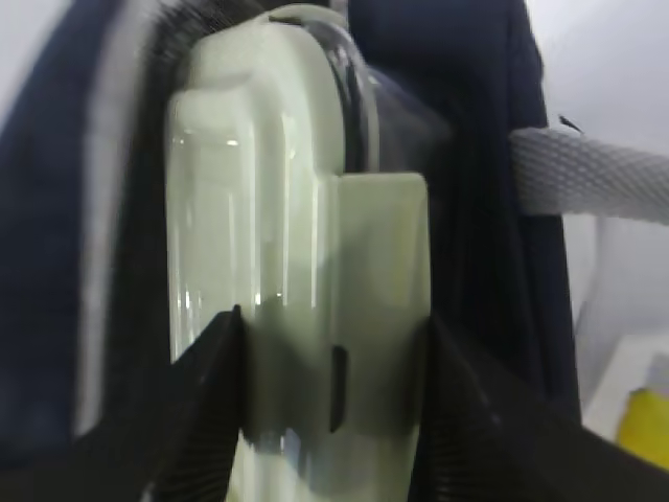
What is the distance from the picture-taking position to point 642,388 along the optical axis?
0.671 feet

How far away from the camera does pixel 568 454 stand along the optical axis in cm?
6.5

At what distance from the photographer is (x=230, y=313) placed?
0.109 m

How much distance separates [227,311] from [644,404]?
173 mm

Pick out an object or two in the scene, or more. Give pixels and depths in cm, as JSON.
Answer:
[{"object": "lunch box", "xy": [273, 241], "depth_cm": 9.7}]

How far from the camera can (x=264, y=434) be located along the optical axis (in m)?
0.103

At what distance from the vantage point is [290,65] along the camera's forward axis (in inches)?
3.79

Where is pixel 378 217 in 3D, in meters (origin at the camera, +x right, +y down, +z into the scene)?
(0.007, -0.003, 0.090)

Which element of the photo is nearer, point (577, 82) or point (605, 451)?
point (605, 451)

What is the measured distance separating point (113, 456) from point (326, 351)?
3.7cm

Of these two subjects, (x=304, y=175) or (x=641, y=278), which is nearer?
(x=304, y=175)

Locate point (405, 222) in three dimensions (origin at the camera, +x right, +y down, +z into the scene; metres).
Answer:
(0.012, -0.002, 0.091)

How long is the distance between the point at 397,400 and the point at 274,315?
1.10 inches

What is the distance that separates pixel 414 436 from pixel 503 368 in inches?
0.91

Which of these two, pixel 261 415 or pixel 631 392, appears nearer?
pixel 261 415

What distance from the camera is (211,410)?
0.083 m

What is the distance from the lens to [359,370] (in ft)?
0.300

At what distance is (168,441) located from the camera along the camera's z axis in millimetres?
68
